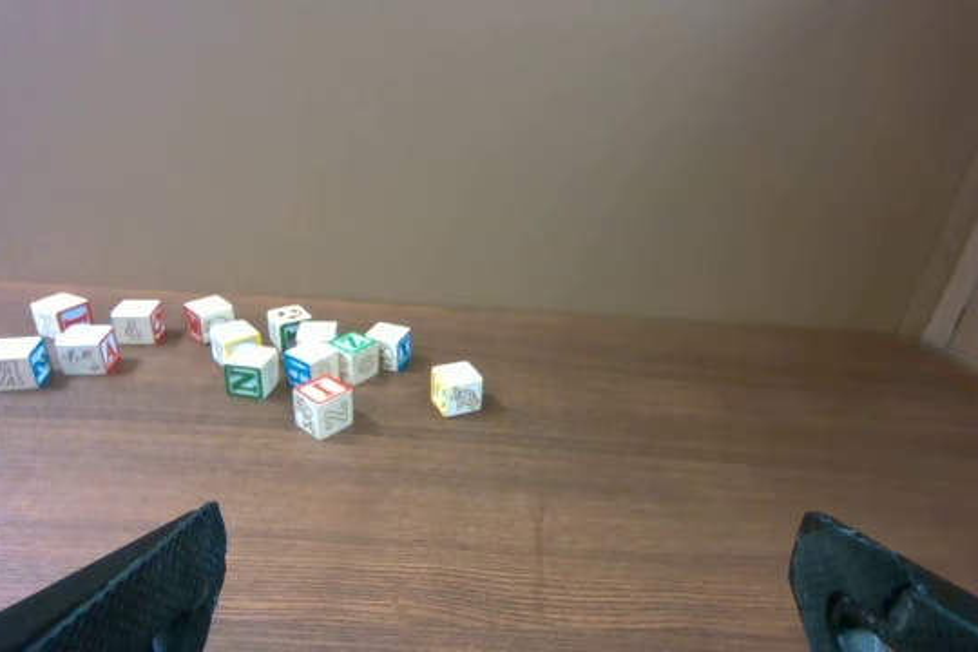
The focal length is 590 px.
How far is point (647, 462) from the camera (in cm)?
41.6
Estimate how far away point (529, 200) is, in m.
0.600
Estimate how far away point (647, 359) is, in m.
0.561
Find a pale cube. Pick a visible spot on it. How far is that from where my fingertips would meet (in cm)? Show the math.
Where the fingertips would meet: pixel (507, 540), depth ≈ 9.5 cm
Pale cube: pixel (13, 359), depth ≈ 42.0 cm
Forward = object depth − fingertip depth = 42.0 − 9.5 = 32.5 cm
Right of the fingertips ≈ -35.7 cm
Down from the fingertips ≈ -1.0 cm
Total distance = √(forward² + right² + down²) = √(32.5² + (-35.7)² + (-1.0)²) = 48.3 cm
